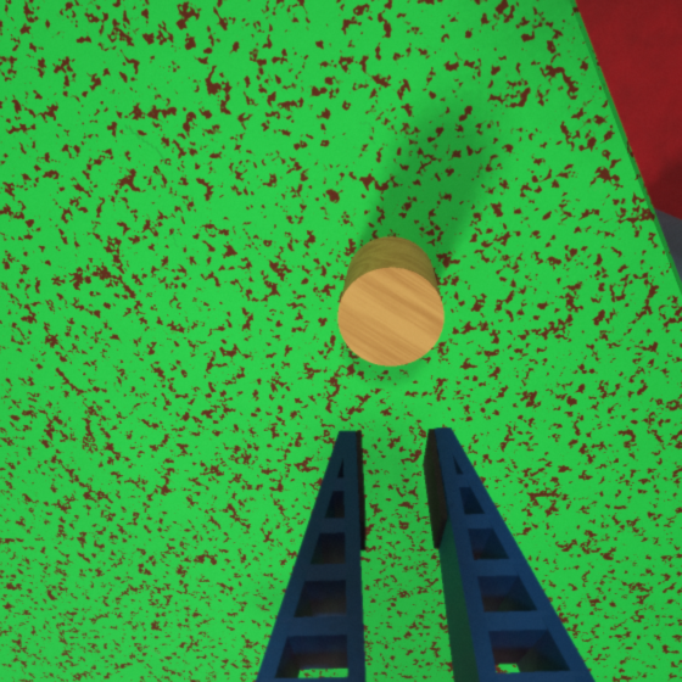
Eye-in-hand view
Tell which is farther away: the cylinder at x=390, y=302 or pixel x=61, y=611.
Pixel x=61, y=611 is further.
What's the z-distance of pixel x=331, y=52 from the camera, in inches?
I'd estimate 6.7 inches.
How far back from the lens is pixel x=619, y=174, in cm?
17.7 centimeters.
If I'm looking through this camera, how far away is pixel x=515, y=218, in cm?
The camera is 18.5 centimeters from pixel x=515, y=218.
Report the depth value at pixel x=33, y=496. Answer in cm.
Maybe 25.2 centimeters.
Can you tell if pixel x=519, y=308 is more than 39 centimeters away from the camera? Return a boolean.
false
